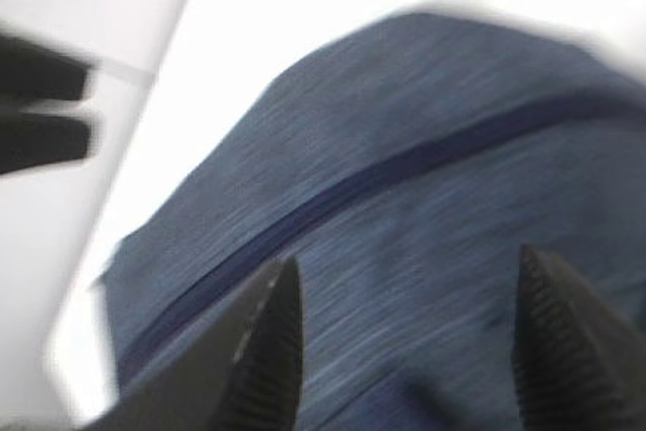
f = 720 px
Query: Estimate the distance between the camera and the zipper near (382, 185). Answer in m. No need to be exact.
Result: About 0.19 m
